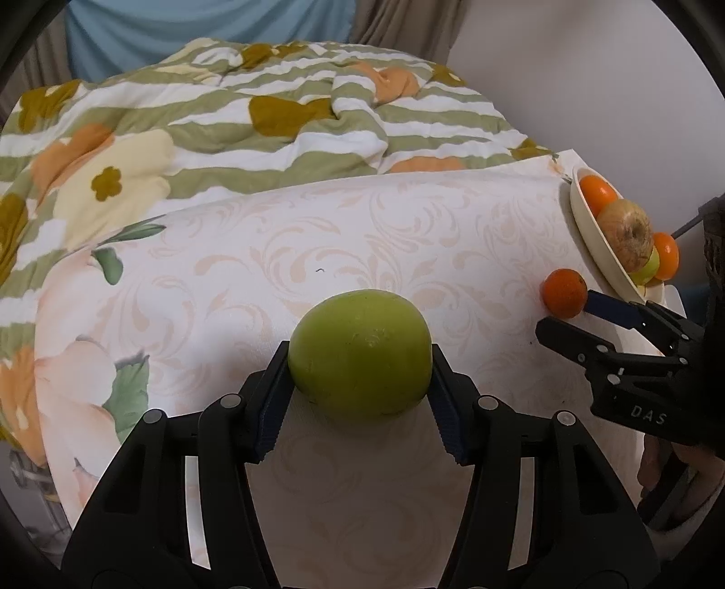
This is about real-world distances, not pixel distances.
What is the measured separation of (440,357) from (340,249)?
8.4cm

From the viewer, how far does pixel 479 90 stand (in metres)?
0.915

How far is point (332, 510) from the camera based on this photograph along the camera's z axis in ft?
0.306

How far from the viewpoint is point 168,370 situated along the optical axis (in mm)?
107

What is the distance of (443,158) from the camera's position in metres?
0.470

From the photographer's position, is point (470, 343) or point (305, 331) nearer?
point (305, 331)

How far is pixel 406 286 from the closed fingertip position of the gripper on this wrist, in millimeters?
46

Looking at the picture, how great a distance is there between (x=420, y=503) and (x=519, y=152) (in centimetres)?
65.8

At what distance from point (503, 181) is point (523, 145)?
1.810ft

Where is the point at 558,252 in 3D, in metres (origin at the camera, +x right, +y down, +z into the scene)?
(0.176, -0.023, 0.202)

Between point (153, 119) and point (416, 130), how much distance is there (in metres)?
0.613

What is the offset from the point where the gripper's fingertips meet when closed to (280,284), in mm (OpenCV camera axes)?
(-41, -32, 10)

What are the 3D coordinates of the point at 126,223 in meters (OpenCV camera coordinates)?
(-0.376, -0.088, 0.325)

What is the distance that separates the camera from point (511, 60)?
0.698 metres

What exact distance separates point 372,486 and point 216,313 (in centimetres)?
11.3

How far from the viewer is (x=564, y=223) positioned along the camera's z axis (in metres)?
0.227

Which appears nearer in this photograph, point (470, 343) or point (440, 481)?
point (440, 481)

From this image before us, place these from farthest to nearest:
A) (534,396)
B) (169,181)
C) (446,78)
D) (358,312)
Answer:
(446,78), (169,181), (534,396), (358,312)

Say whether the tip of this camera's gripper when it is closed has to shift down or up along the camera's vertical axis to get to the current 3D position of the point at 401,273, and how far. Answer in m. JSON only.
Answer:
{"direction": "up", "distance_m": 0.037}

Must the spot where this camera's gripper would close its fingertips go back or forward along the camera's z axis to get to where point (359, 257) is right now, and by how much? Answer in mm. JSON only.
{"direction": "forward", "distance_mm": 26}

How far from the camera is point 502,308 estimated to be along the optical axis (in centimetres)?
16.1

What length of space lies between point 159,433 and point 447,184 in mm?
229

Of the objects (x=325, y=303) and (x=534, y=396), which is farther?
(x=534, y=396)

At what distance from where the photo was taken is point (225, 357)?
4.62 inches

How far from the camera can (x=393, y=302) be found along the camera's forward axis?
0.312ft

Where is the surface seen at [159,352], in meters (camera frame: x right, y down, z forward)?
(-0.100, 0.037, 0.109)

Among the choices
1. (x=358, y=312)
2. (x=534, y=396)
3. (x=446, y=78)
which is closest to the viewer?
(x=358, y=312)
